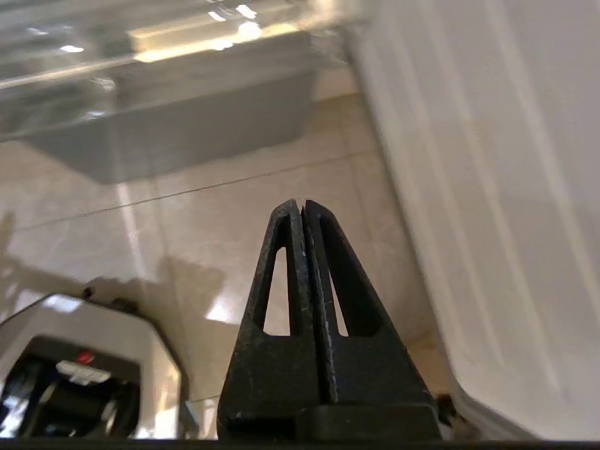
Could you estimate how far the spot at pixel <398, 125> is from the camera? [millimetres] It's roughly 354 millimetres from the lens.
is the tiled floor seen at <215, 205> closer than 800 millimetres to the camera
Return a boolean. False
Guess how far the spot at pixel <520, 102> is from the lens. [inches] I'd estimate 8.1 inches.
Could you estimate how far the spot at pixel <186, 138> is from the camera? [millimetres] Close to 969 millimetres.
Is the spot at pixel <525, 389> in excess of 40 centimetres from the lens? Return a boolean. False
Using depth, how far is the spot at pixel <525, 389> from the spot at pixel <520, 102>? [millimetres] About 191 millimetres apart.
